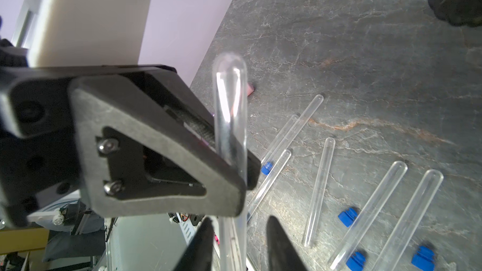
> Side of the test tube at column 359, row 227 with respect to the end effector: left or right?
Right, as far as I can tell.
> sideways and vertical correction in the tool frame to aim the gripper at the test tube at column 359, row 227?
The gripper should go 15.1 centimeters right and 11.9 centimeters down.
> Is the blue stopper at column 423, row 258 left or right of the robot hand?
Hmm, right.
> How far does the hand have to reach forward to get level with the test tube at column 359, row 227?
8.9 centimeters in the pointing direction.
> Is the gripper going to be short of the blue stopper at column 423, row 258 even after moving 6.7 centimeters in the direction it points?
No
